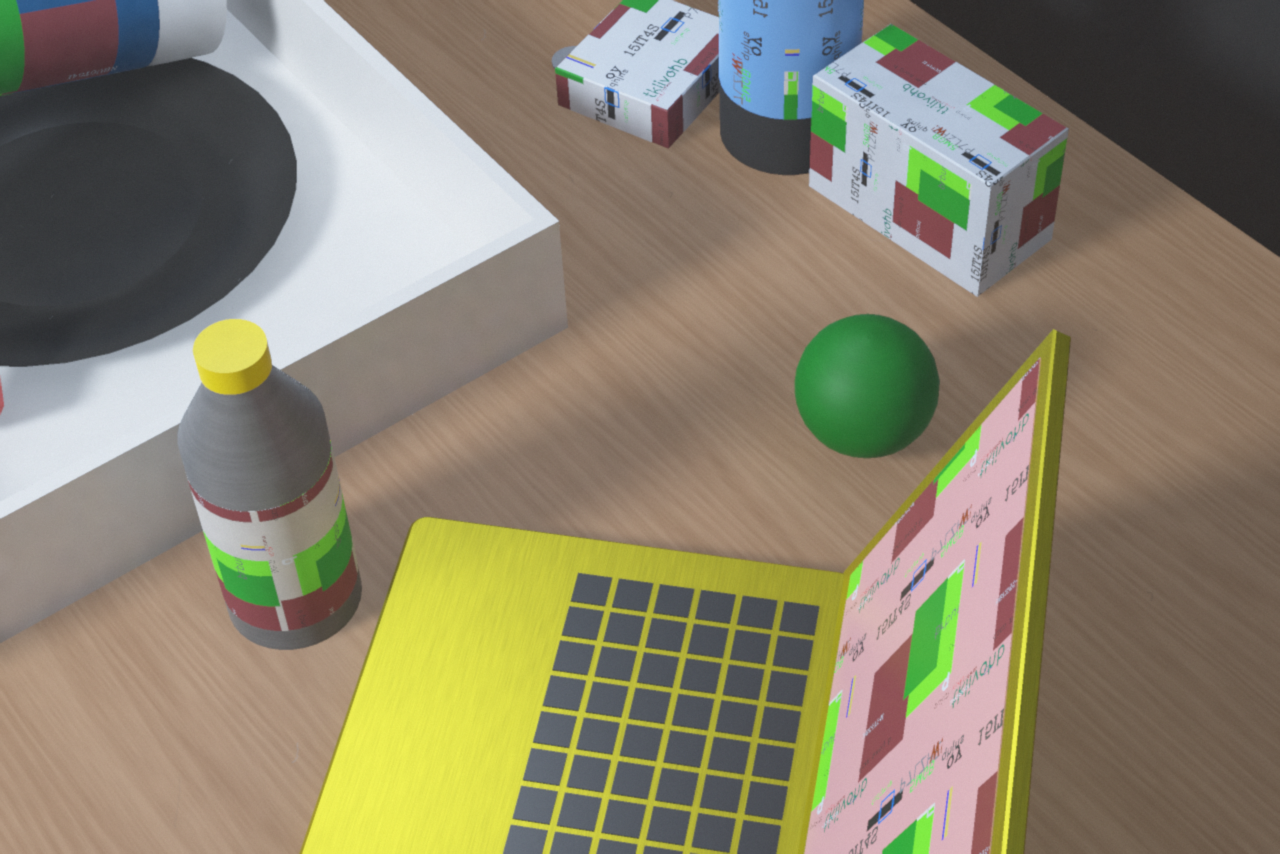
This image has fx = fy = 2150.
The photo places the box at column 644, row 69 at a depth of 46.8 in.
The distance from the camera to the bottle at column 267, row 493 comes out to 35.1 in.
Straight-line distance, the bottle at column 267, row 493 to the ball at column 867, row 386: 11.0 in.
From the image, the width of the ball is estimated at 2.6 in.
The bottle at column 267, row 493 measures 2.4 in across.
